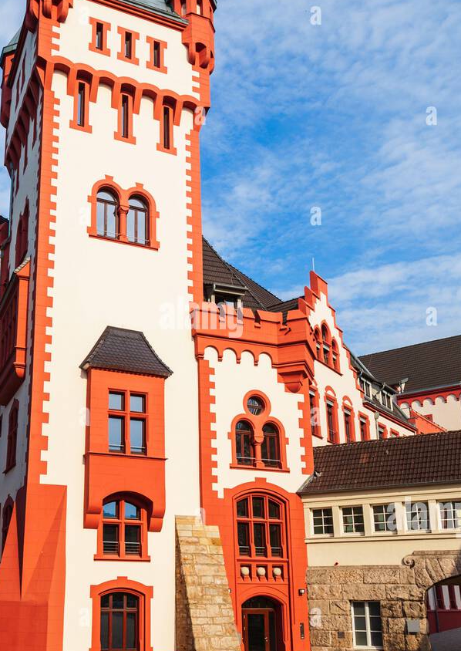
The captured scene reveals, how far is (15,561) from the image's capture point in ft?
79.1

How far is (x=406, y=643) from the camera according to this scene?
85.6 ft

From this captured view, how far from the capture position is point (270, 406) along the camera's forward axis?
99.8 ft

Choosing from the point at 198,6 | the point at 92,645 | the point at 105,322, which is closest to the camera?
the point at 92,645

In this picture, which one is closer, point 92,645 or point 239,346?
point 92,645

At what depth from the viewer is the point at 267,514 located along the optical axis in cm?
2912

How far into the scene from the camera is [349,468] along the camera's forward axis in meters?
29.8

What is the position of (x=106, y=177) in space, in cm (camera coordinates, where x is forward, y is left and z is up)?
(2959, 463, 554)

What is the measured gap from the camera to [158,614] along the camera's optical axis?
25.1 metres

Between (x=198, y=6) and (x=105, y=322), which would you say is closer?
(x=105, y=322)

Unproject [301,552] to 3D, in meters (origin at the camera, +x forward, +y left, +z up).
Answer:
(29.07, -2.63, -8.40)

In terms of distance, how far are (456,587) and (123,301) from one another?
105 ft

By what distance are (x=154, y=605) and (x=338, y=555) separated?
730 centimetres

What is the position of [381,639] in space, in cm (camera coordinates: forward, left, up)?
(2680, -513, -1071)

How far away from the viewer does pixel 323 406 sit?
3551 cm

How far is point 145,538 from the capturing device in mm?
25744

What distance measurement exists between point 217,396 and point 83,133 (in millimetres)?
10973

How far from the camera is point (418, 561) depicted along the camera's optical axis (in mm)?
26804

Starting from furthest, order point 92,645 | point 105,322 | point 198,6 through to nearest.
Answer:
point 198,6
point 105,322
point 92,645

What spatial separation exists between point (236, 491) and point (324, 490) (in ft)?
11.3

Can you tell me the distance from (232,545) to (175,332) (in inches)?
313

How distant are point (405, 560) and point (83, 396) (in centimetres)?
1232
